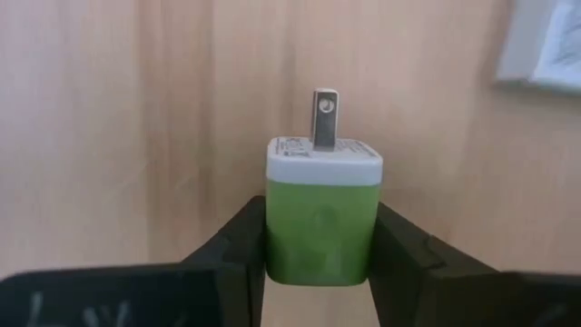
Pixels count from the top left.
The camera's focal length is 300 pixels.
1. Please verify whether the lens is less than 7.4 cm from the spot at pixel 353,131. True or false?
False
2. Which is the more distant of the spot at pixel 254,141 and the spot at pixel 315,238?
The spot at pixel 254,141
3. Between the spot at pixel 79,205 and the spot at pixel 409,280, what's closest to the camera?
The spot at pixel 409,280
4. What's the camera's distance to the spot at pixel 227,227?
Around 8 cm
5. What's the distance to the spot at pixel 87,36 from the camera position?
Around 9 cm
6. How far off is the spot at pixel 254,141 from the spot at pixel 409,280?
Around 6 cm
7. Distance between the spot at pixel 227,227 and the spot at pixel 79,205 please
Around 7 cm
